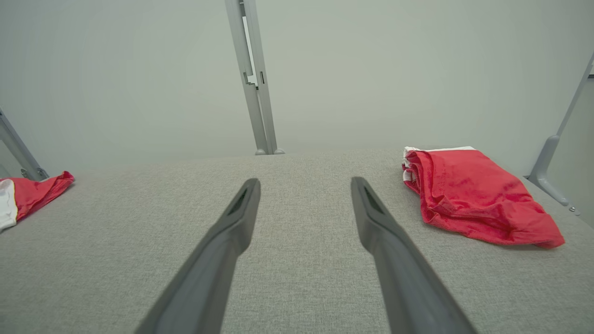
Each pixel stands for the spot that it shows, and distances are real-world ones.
Straight-line distance, the spot at pixel column 553, row 62 to the spot at pixel column 403, row 203? Tell me briefly. -> Around 72.5 cm, point to point.
Please verify whether the lens is less than 35 cm from the spot at pixel column 49, row 20. (yes/no) -> no
what is distance of the spot at pixel column 403, row 203 to the camera
Tell me briefly. -> Approximately 32.1 cm.
Of the two, the spot at pixel column 214, row 111 and the spot at pixel column 344, row 170, which one is farther back? Tell me briefly. -> That would be the spot at pixel column 214, row 111.
Report the depth value at the spot at pixel column 199, row 221. Tell me briefly. -> It's about 32.4 cm away.
In terms of distance to the camera, which is greater: the spot at pixel column 307, row 287 or the spot at pixel column 553, row 62? Tell me briefly. -> My answer is the spot at pixel column 553, row 62.
